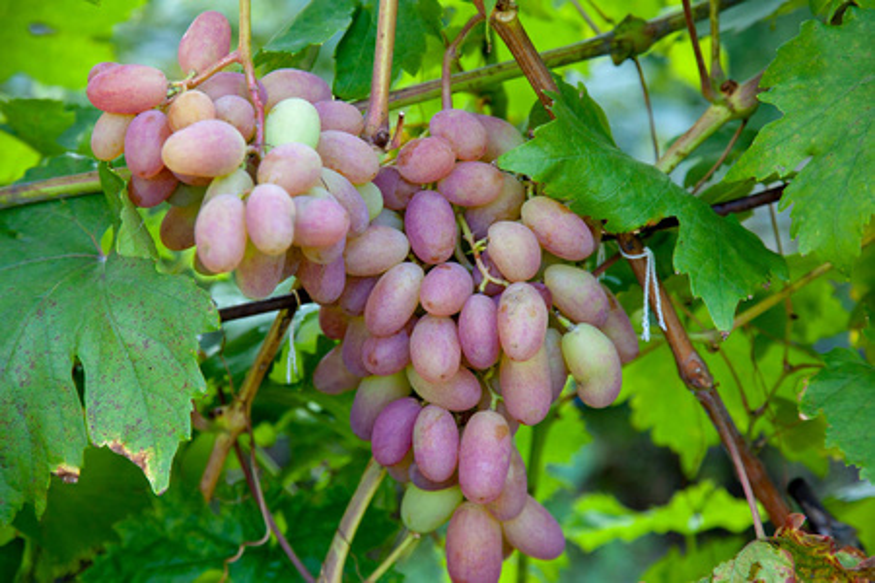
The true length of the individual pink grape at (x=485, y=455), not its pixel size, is 2.7 centimeters.
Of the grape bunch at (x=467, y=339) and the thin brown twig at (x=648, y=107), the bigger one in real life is the grape bunch.
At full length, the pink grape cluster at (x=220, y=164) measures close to 9.0 centimeters.
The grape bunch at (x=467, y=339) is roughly 9.2 centimeters across.
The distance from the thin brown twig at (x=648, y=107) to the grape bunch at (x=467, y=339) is 19.1 centimeters.
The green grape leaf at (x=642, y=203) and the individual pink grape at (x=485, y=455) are 9.6 centimeters apart.
